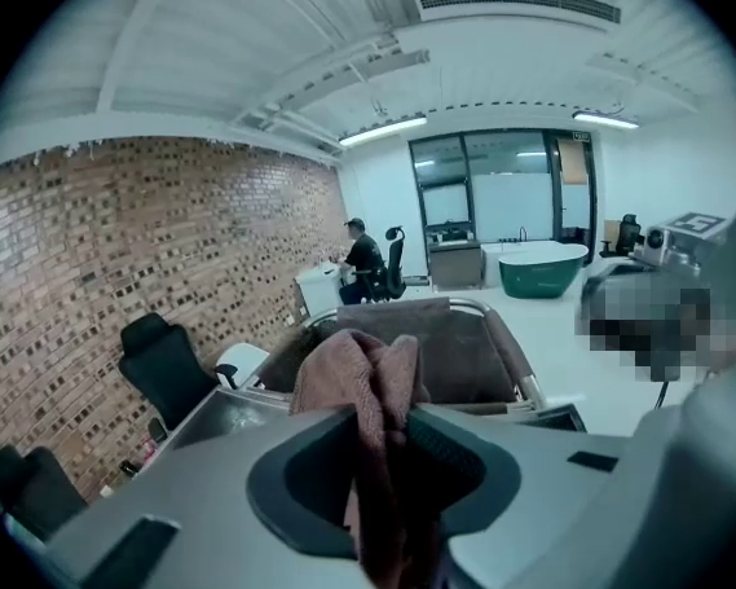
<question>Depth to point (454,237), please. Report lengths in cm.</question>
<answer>About 439.3 centimeters</answer>
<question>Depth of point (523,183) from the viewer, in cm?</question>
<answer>About 373.7 centimeters</answer>
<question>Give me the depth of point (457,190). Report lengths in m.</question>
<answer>About 4.447 meters</answer>
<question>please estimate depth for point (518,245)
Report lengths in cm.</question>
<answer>About 348.3 centimeters</answer>
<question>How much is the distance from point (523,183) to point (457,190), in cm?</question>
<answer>About 174.2 centimeters</answer>
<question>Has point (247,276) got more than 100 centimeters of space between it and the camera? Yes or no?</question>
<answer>Yes</answer>
